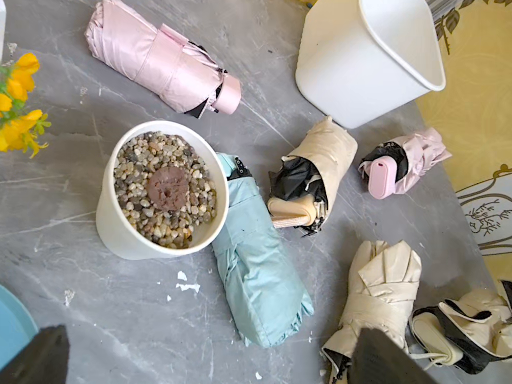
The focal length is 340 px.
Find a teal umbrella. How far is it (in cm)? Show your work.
Location: (270, 301)
Opposite edges: (218, 263), (278, 234)
Size in pixels = √((278 − 218)² + (263 − 234)²) = 67 px
True size ≈ 6.0 cm
Depth = focal length × true size / size in pixels = 340 × 6.0 / 67 = 30.4 cm
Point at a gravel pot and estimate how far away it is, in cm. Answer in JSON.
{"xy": [141, 246], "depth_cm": 21.7}
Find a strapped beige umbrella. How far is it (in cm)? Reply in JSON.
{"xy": [385, 268], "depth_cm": 36.7}
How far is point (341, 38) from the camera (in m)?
0.44
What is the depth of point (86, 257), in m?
0.27
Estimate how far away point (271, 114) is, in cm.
46.2
